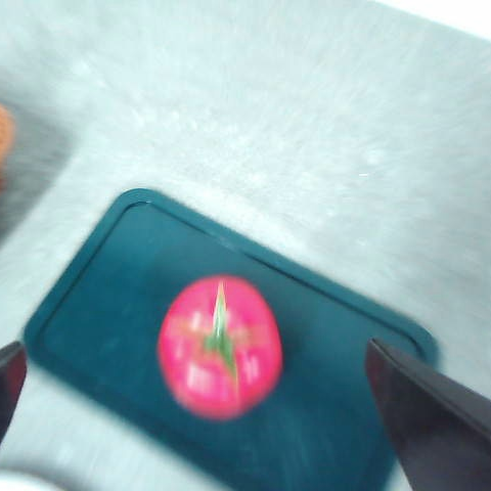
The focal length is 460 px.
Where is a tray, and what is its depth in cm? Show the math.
Position in the image: (117, 308)
Endpoints: (181, 454), (280, 256)
Span in pixels = √((280 - 181)² + (454 - 256)²) = 221 px
Physical span ≈ 15.3 cm
Depth = focal length · physical span / span in pixels = 460 · 15.3 / 221 = 31.8 cm
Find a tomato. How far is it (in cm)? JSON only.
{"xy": [220, 347], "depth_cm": 26.0}
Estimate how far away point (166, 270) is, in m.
0.348
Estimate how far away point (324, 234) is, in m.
0.355
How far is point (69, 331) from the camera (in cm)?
33.4
